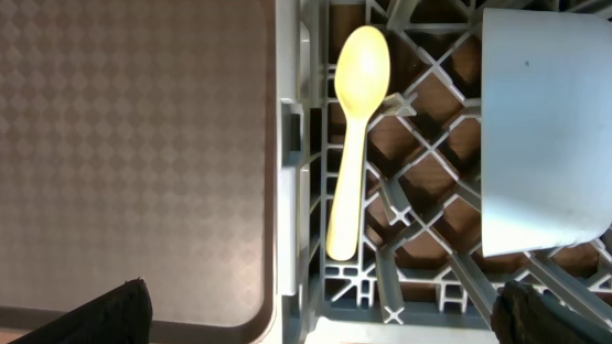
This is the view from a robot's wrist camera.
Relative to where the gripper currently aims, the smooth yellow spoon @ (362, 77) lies 2.5 centimetres to the right and 3.9 centimetres up.
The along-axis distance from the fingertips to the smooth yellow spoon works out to 14.6 centimetres.
